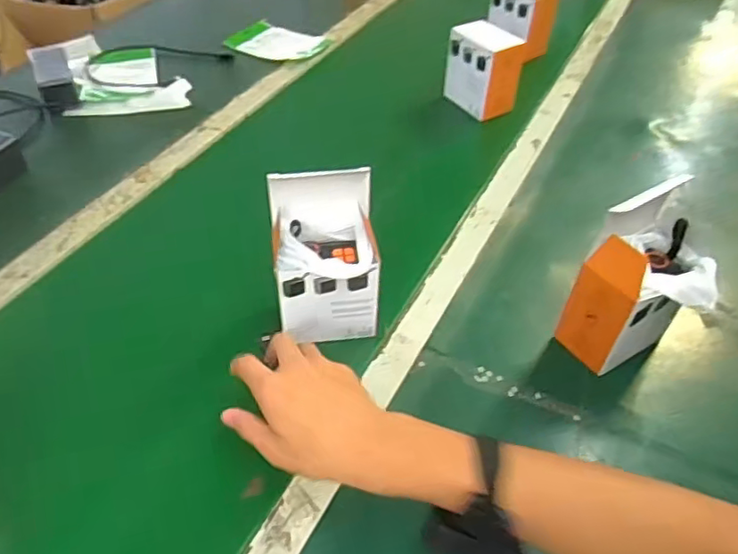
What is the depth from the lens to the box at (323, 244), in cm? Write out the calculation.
Edges: (319, 171), (332, 342)
Actual span across the view ≈ 17.3 cm
Apparent span = √((332 - 319)² + (342 - 171)²) = 171 px
Focal length ≈ 590 px
Distance = focal length × actual span / apparent span = 590 × 17.3 / 171 = 59.7 cm
